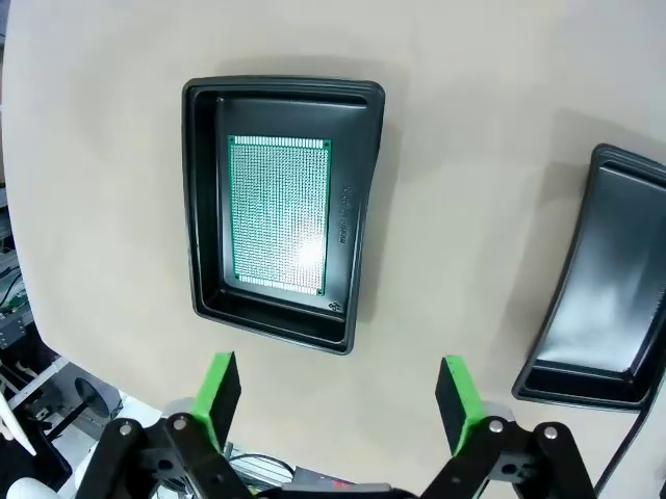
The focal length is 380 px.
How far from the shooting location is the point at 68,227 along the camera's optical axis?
13.95 inches

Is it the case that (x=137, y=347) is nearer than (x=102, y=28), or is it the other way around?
(x=102, y=28)

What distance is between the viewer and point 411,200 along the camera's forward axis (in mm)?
246

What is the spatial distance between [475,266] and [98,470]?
0.246m

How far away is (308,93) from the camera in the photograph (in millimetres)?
223

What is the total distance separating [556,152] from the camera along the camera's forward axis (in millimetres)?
205

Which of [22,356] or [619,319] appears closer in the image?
[619,319]

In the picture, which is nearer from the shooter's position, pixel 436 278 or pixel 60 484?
pixel 436 278

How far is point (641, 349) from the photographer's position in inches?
9.08

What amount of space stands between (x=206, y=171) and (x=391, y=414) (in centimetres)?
26.6

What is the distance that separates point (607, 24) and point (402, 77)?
0.499 feet

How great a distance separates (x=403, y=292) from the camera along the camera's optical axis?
0.897 feet

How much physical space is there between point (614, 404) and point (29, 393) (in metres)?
2.075

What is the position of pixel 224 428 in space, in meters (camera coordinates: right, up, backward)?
(-0.037, -0.057, -0.112)

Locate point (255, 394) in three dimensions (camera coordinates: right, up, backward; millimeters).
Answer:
(-80, -139, -361)

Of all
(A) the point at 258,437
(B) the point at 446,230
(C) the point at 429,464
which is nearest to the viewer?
(B) the point at 446,230

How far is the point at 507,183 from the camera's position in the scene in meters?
0.223

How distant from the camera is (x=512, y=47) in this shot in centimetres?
18.7

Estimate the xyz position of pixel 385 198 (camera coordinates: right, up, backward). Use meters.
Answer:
(0.036, 0.042, -0.250)

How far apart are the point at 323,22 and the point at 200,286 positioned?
22.2cm

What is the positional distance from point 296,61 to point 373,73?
5.4 centimetres

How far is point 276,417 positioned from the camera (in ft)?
1.201

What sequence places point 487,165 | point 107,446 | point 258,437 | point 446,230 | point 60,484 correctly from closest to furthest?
point 107,446 → point 487,165 → point 446,230 → point 258,437 → point 60,484
